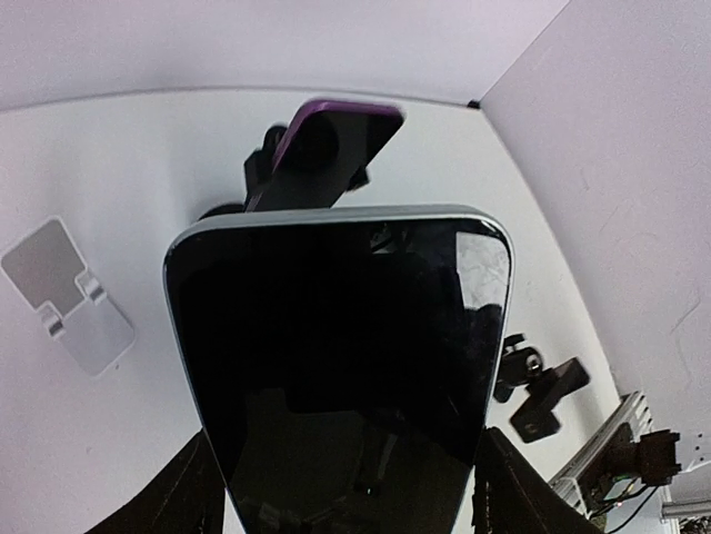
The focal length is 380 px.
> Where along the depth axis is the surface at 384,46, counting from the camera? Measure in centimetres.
About 57.8cm.
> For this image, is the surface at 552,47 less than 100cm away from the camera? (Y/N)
Y.
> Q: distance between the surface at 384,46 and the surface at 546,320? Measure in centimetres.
About 54.1cm.
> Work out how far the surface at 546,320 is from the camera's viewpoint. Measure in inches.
About 22.5in.
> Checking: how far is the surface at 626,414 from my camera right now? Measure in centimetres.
About 54.6cm.
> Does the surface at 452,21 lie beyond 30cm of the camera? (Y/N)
Y.
